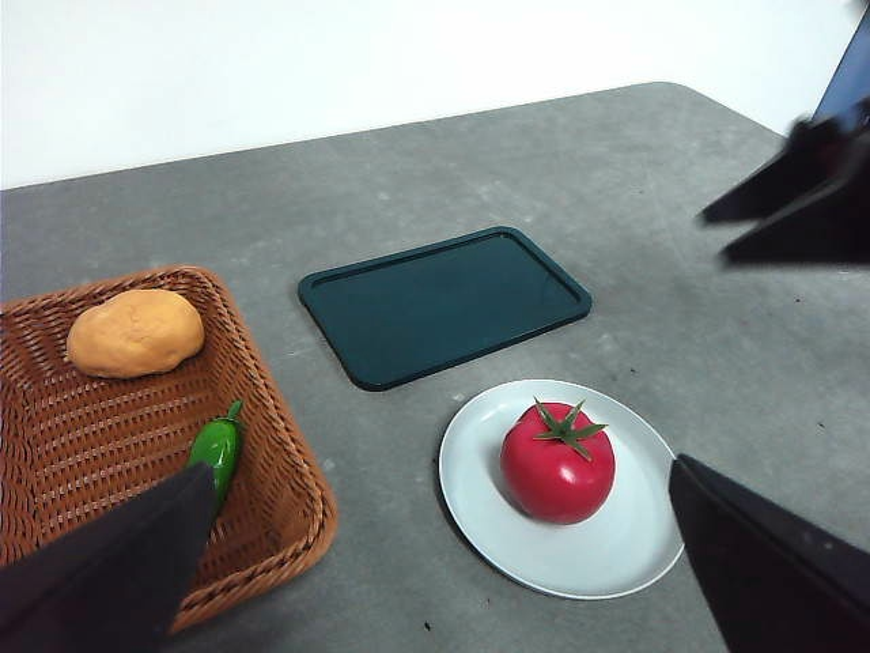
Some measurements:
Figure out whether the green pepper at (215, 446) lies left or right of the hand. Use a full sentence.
Relative to the gripper, the green pepper at (215, 446) is on the left.
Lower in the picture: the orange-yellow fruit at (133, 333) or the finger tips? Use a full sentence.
In the picture, the finger tips appear lower than the orange-yellow fruit at (133, 333).
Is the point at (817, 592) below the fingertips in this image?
Yes.
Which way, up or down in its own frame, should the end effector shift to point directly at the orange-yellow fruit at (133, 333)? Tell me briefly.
The gripper should go down.
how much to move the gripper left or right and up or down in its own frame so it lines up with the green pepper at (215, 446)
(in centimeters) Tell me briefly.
The gripper should go 15.5cm to the left and 15.0cm down.
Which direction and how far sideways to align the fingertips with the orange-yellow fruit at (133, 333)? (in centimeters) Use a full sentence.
Taken left-right from the claw, the orange-yellow fruit at (133, 333) is located 22.7cm to the left.
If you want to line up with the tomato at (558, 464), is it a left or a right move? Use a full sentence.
Compared with the jaws, the tomato at (558, 464) is off to the right.
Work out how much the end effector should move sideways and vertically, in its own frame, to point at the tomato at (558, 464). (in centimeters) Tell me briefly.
It's 7.4cm to the right and 15.9cm down.
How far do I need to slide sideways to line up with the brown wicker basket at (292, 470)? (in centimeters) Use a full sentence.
To line the gripper up with the brown wicker basket at (292, 470), it needs to move 9.7cm to the left.
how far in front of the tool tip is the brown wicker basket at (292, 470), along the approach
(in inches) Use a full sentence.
The brown wicker basket at (292, 470) lies ahead of the gripper tips, along the gripper axis, by 9.0in.
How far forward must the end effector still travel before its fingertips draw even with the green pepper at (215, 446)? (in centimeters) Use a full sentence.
In the pointing direction, the distance still to close between the jaws and the green pepper at (215, 446) is 25.6cm.
